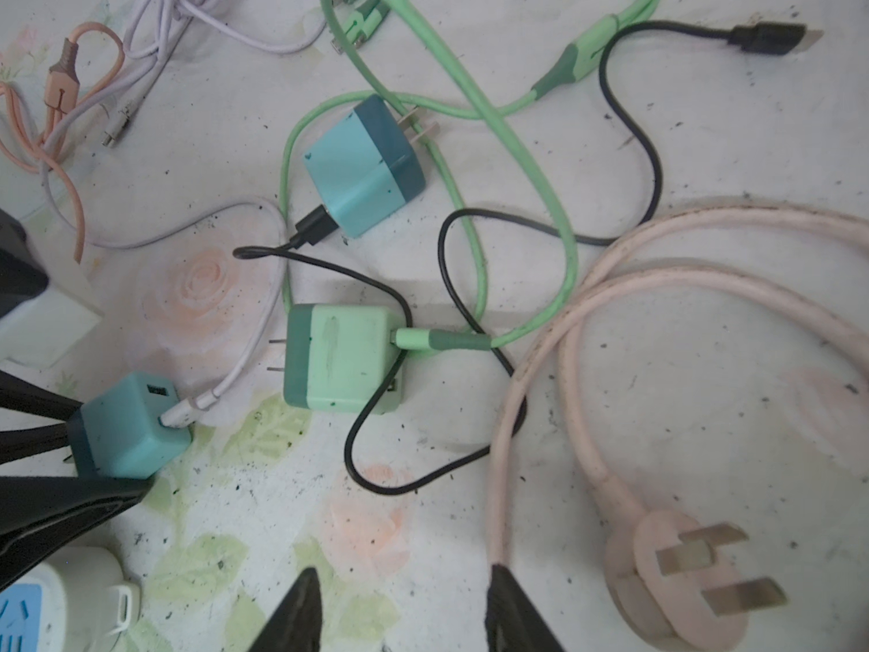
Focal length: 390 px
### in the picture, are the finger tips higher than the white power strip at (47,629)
Yes.

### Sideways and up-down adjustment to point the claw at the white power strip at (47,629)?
15.7 cm left and 8.7 cm down, then it's aligned.

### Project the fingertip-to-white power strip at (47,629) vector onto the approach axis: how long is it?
Approximately 4.4 cm.

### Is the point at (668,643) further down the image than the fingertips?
Yes.

